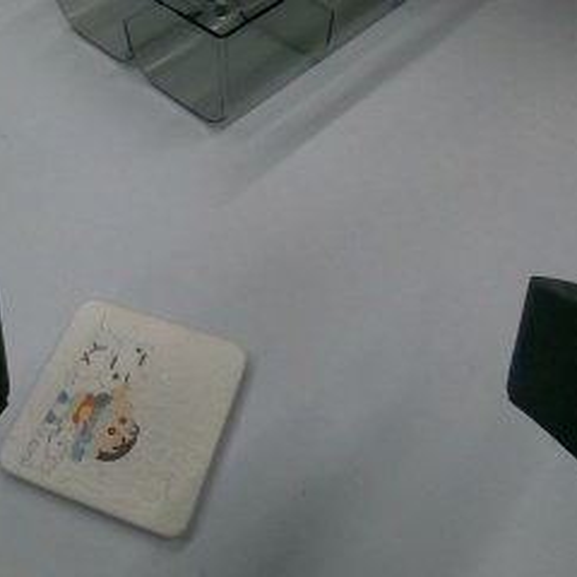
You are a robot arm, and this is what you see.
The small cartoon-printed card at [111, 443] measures 5.7 cm across.
